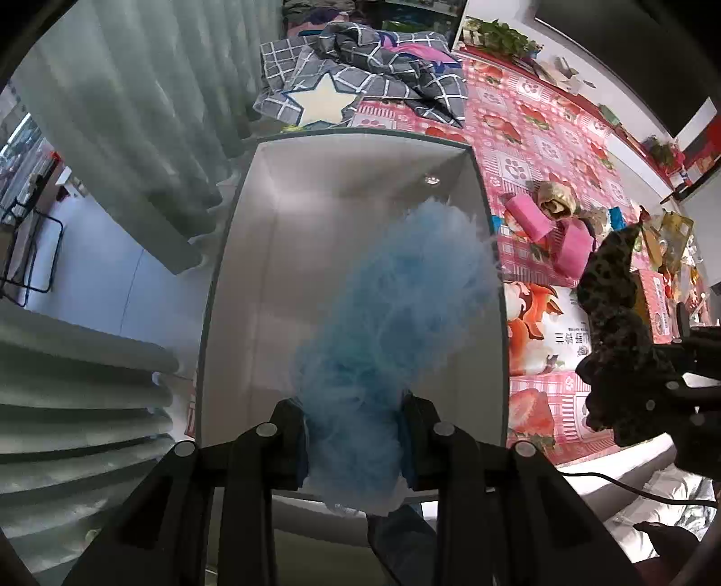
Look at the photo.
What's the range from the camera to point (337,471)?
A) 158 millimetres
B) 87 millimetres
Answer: B
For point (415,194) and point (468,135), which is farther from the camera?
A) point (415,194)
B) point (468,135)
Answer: B
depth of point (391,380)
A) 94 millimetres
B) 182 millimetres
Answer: A
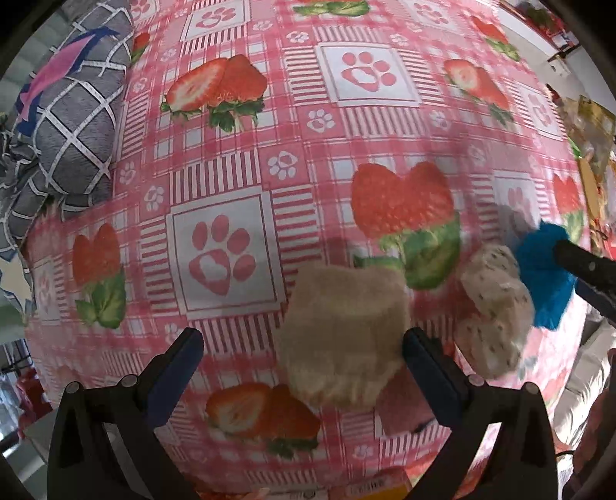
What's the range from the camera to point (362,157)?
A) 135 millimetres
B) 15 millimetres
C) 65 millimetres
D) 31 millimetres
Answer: A
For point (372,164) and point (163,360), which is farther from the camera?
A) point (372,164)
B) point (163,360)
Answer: A
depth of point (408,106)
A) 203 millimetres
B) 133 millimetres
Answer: B
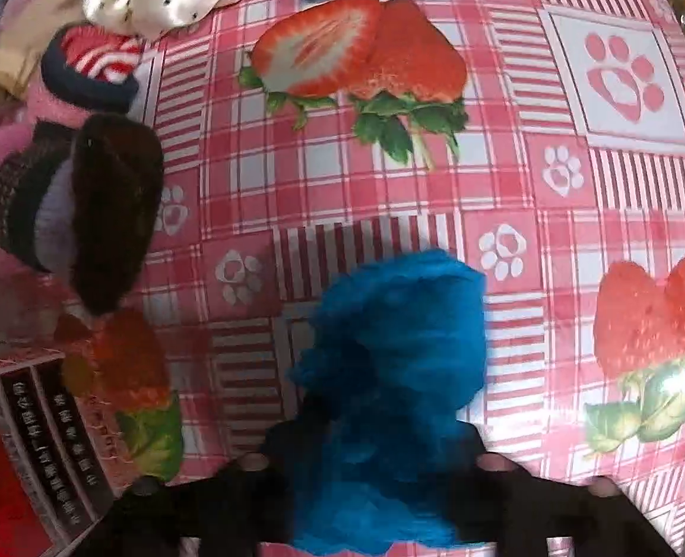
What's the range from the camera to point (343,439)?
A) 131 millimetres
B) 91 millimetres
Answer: B
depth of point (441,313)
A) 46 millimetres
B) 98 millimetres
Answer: B
